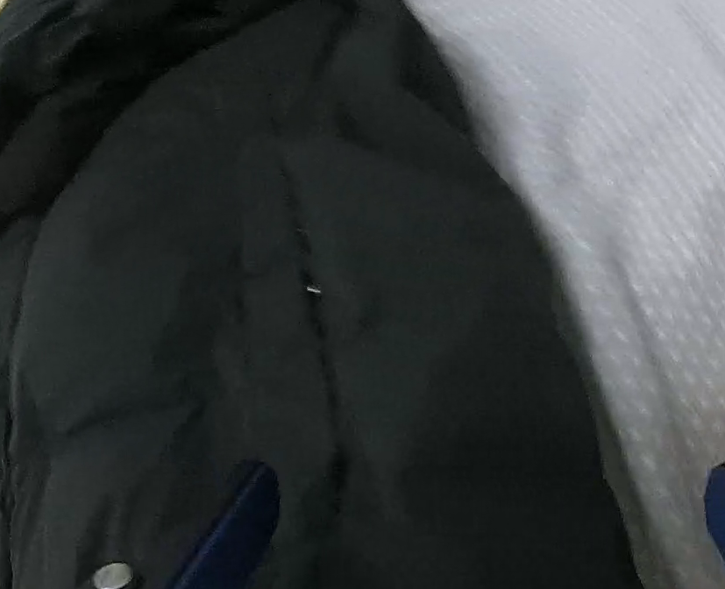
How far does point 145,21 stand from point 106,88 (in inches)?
1.55

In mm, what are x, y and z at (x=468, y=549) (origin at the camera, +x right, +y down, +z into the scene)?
(19, 51, 98)

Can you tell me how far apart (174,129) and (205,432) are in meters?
0.125

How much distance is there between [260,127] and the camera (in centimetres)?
18.4

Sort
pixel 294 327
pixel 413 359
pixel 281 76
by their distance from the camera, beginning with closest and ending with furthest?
pixel 413 359, pixel 294 327, pixel 281 76

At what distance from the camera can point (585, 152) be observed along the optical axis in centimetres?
13.9

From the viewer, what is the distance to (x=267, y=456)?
133 millimetres

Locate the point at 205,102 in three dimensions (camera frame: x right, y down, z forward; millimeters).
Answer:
(-67, -77, 204)

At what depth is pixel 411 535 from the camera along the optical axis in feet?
0.340

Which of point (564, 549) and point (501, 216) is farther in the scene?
point (501, 216)

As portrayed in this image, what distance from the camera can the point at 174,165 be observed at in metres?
0.196

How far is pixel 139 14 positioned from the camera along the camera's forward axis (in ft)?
0.715

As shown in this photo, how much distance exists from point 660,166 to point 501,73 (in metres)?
0.066

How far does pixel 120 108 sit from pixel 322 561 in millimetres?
234

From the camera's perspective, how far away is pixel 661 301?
114 mm

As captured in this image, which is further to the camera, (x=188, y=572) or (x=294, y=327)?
(x=294, y=327)

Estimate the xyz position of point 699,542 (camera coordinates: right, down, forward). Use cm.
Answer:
(7.2, 5.6, 9.4)

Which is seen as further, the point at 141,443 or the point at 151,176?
the point at 151,176

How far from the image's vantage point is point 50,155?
0.251 meters

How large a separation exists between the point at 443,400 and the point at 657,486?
0.173 feet

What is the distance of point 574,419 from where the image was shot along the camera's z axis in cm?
10.9

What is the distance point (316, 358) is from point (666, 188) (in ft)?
0.333

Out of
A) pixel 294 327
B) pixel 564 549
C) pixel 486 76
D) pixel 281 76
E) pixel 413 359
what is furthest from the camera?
pixel 281 76
